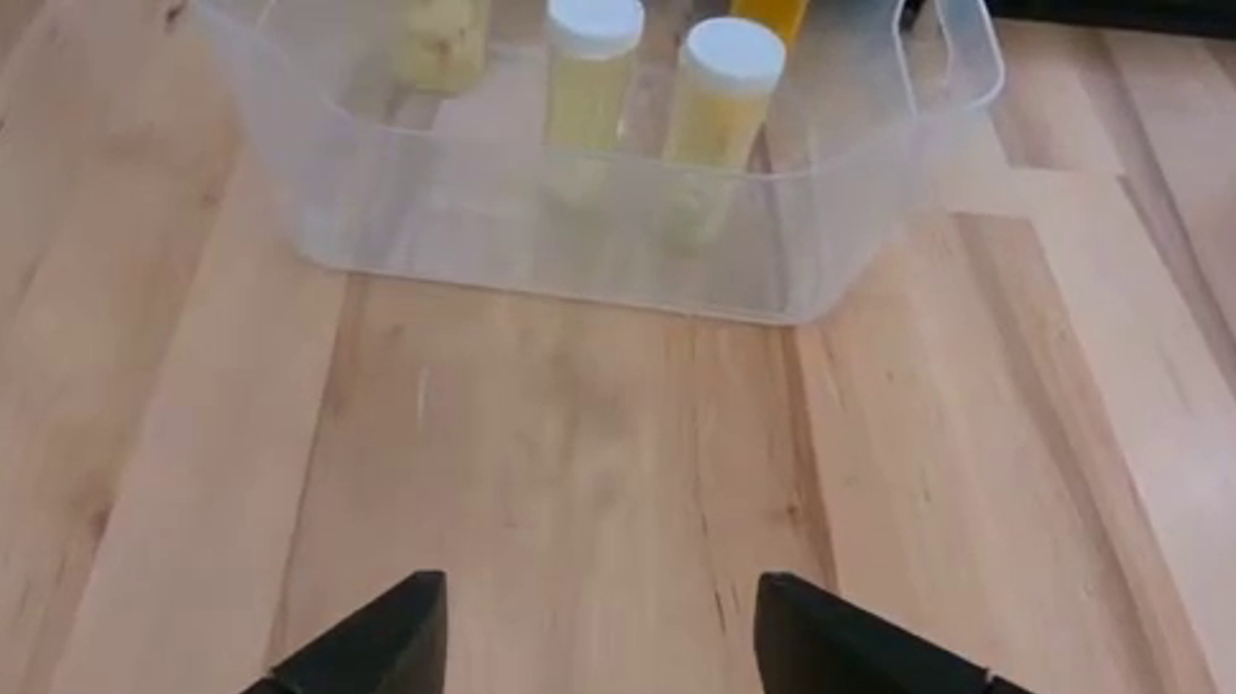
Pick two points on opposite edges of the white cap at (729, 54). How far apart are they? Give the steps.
Physical span: about 2.7 cm
Edges: (683, 54), (785, 54)
Span in pixels = 785 - 683 = 102 px
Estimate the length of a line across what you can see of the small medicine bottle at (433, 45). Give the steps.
Physical span: about 3.4 cm
Edges: (394, 45), (486, 45)
Span in pixels = 486 - 394 = 92 px
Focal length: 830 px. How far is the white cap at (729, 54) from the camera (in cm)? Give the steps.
Distance from the camera = focal length * physical span / span in pixels = 830 * 2.7 / 102 = 22.0 cm
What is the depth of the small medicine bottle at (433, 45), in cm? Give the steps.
Distance from the camera = focal length * physical span / span in pixels = 830 * 3.4 / 92 = 30.7 cm
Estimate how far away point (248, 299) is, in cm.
24.6
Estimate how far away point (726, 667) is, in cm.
19.7
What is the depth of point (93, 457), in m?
0.21
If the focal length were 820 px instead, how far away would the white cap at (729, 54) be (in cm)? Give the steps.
Distance from the camera = focal length * physical span / span in pixels = 820 * 2.7 / 102 = 21.7 cm
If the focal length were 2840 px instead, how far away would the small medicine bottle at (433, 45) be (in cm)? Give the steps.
Distance from the camera = focal length * physical span / span in pixels = 2840 * 3.4 / 92 = 105.0 cm
